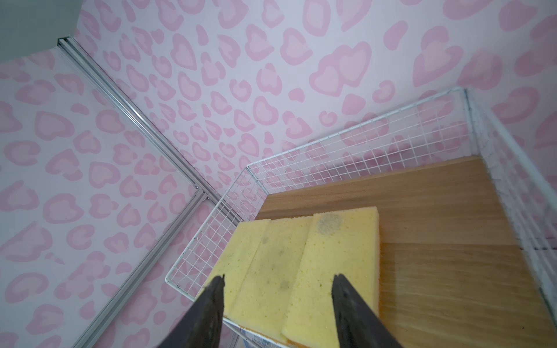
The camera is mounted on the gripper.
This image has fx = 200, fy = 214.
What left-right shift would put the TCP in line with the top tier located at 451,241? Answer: Looks like 135 millimeters to the right.
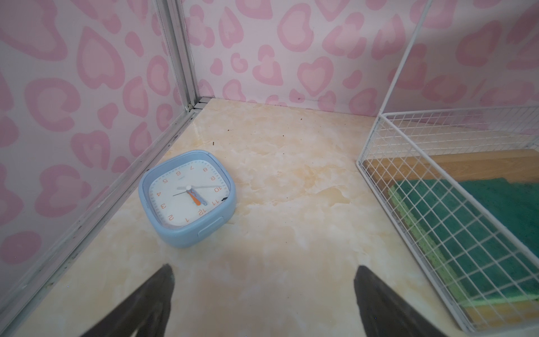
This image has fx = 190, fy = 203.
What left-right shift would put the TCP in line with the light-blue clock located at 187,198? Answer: Looks like 81 millimeters to the left.
